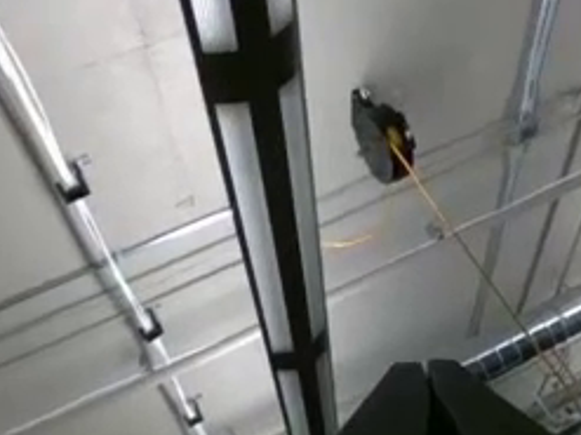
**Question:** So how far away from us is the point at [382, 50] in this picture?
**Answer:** about 2659 mm

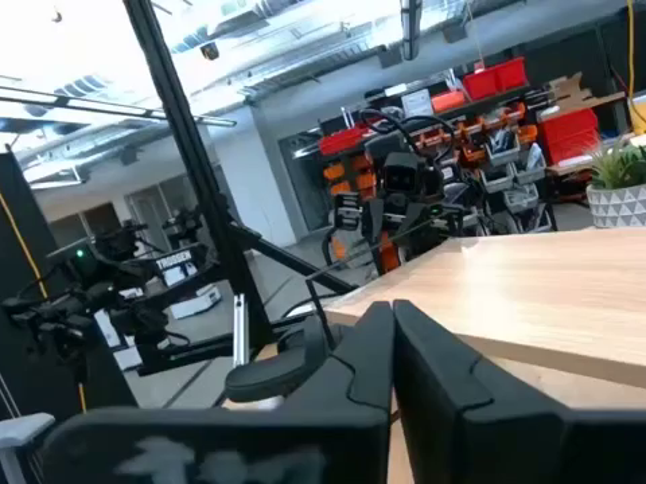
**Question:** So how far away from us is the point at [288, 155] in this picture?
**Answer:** about 4710 mm

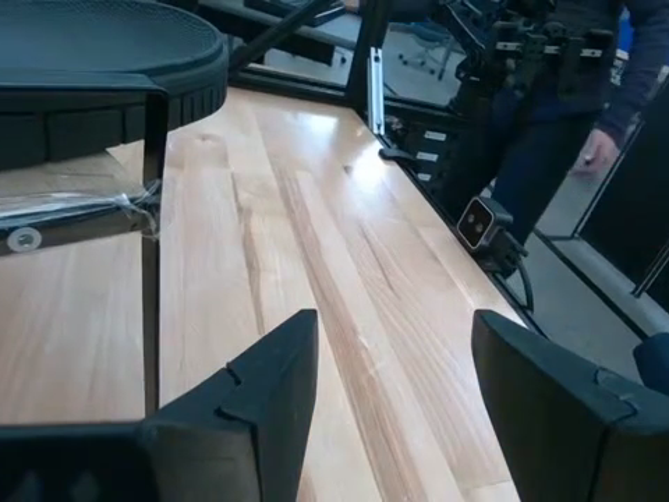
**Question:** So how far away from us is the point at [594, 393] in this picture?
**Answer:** about 63 mm

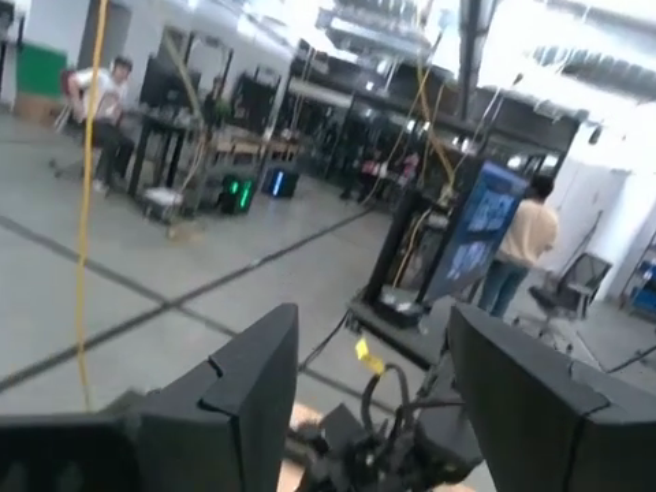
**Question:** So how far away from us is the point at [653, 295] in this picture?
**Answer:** about 5395 mm

